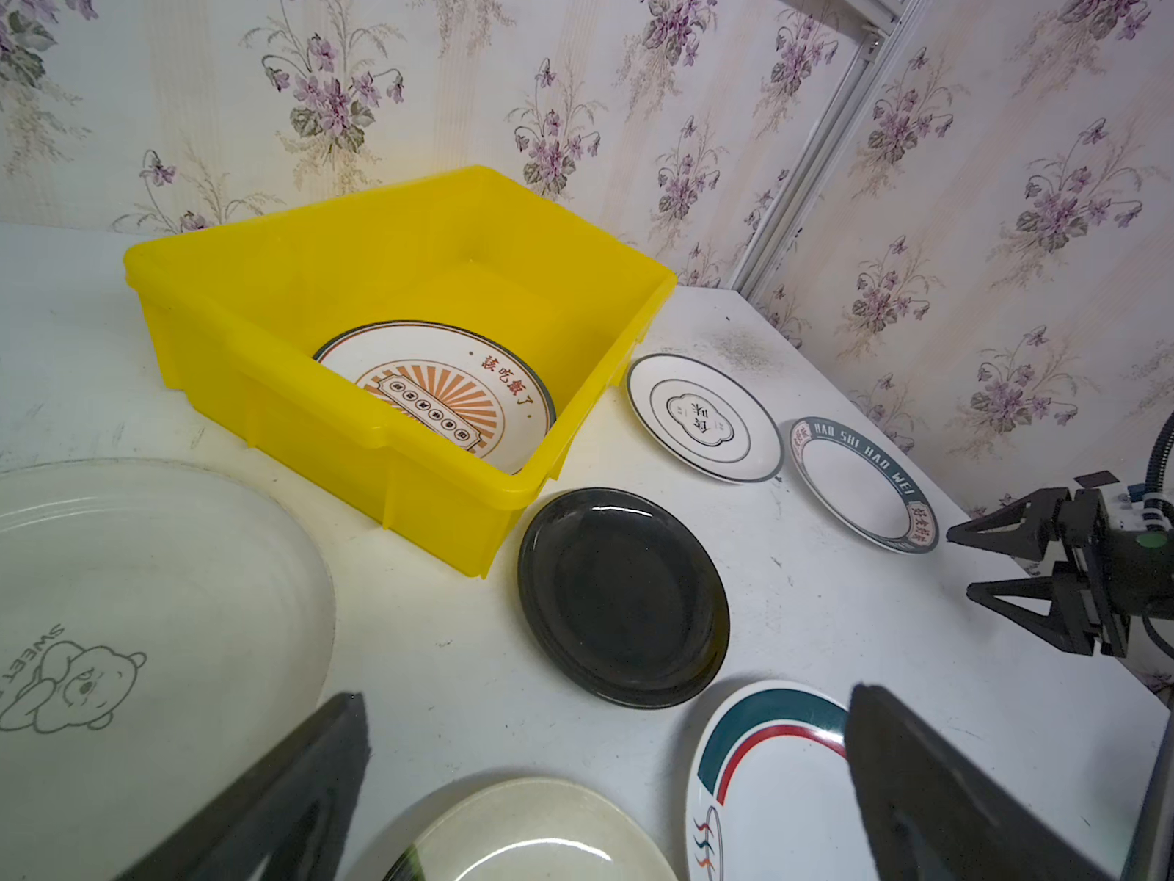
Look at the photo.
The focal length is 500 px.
Depth to the cream bear plate at <124, 592>, please.
~236 mm
How much is the width of the yellow plastic bin at <452, 249>?
~243 mm
Quick one: the black plate at <623, 597> or the yellow plastic bin at <452, 249>, which is farther out from the camera?
the yellow plastic bin
